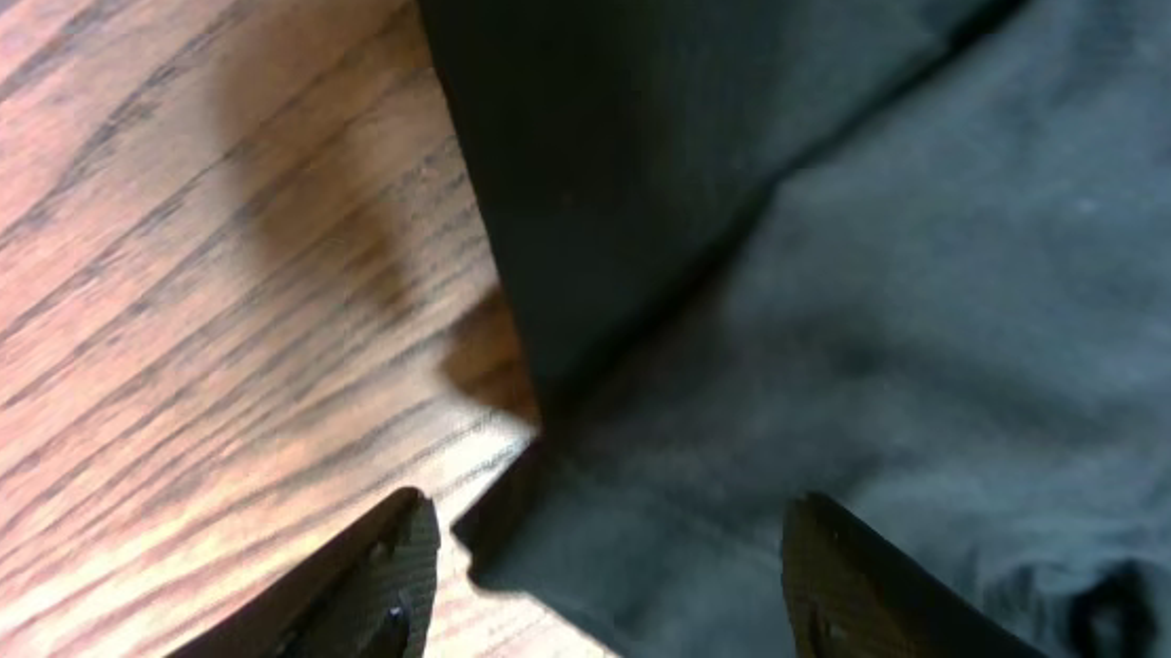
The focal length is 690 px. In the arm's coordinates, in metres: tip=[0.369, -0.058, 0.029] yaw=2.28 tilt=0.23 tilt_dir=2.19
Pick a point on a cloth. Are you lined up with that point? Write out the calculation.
Cloth: at (874, 133)
Spot straight below the gripper: (566, 387)
Offset right in the picture ≈ 0.051 m
Offset up in the picture ≈ 0.046 m
Picture right, in the arm's axes = (cos(yaw), sin(yaw)) = (cos(2.28), sin(2.28)) = (-0.651, 0.759)
Picture up, in the arm's axes = (-sin(yaw), cos(yaw)) = (-0.759, -0.651)
Move = offset right * picture right + offset up * picture up = 0.051 * (-0.651, 0.759) + 0.046 * (-0.759, -0.651) = (-0.068, 0.009) m
New position = tip + move = (0.369, -0.058) + (-0.068, 0.009) = (0.301, -0.049) m
Length of the move = sqrt((-0.068)^2 + 0.009^2) = 0.069 m
Lined up (within 0.02 m)? 0.069 >= 0.02, so no
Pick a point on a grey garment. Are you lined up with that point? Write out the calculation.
Grey garment: at (977, 351)
Spot straight below the gripper: (566, 387)
Offset right in the picture ≈ 0.079 m
Offset up in the picture ≈ 0.003 m
Picture right, in the arm's axes = (cos(yaw), sin(yaw)) = (cos(2.28), sin(2.28)) = (-0.651, 0.759)
Picture up, in the arm's axes = (-sin(yaw), cos(yaw)) = (-0.759, -0.651)
Move = offset right * picture right + offset up * picture up = 0.079 * (-0.651, 0.759) + 0.003 * (-0.759, -0.651) = (-0.054, 0.058) m
New position = tip + move = (0.369, -0.058) + (-0.054, 0.058) = (0.315, 0.000) m
Length of the move = sqrt((-0.054)^2 + 0.058^2) = 0.079 m
Lined up (within 0.02 m)? 0.079 >= 0.02, so no
